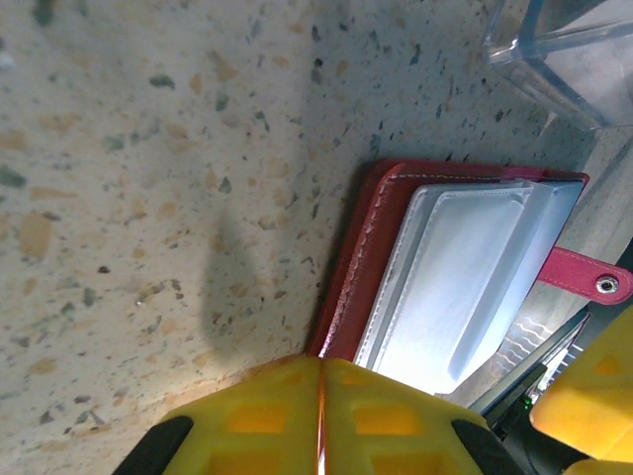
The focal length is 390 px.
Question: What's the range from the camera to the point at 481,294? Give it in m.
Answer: Close to 0.136 meters.

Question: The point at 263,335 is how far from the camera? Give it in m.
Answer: Its depth is about 0.081 meters.

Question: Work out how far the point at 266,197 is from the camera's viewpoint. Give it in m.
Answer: Approximately 0.064 meters.

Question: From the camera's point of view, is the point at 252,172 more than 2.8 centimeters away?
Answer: yes

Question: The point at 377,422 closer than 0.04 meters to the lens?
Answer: no

